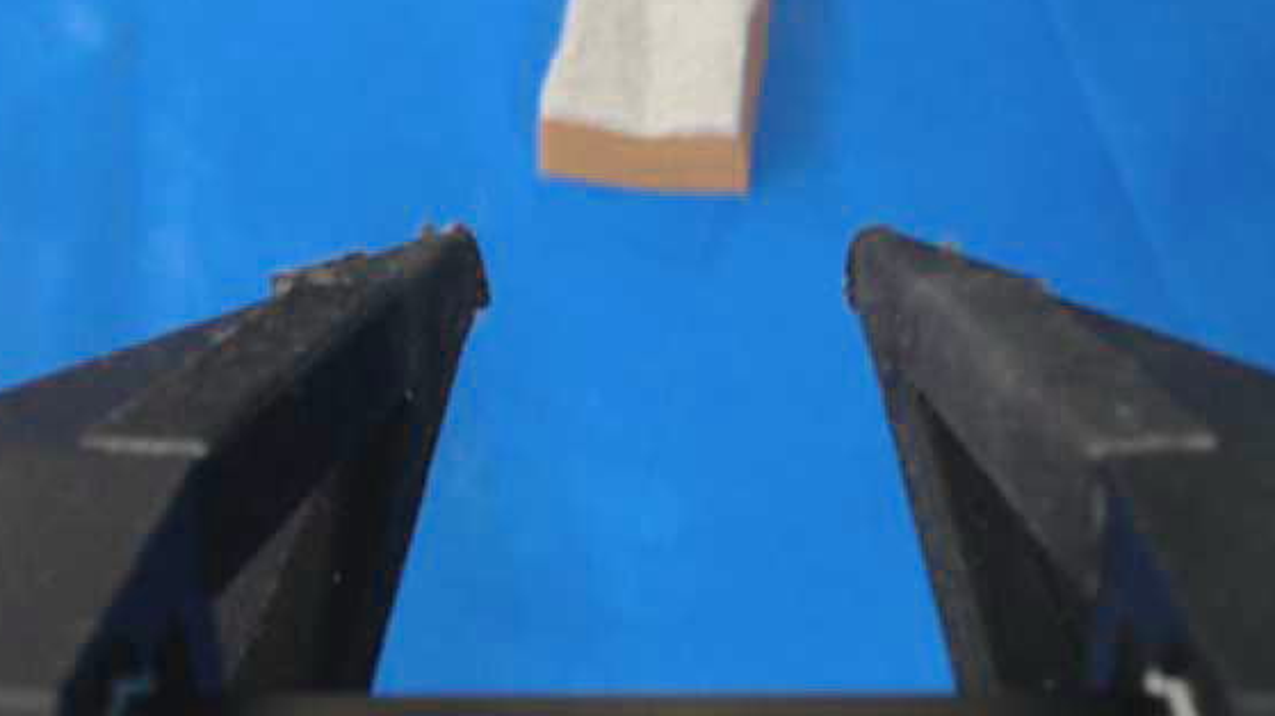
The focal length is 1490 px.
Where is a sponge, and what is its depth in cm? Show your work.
Location: (660, 53)
Endpoints: (567, 9), (766, 33)
Apparent size = √((766 - 567)² + (33 - 9)²) = 200 px
Real size ≈ 5.8 cm
Depth = focal length · real size / apparent size = 1490 · 5.8 / 200 = 43.2 cm
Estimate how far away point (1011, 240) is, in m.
0.413
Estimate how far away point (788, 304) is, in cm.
40.3
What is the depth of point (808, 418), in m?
0.384
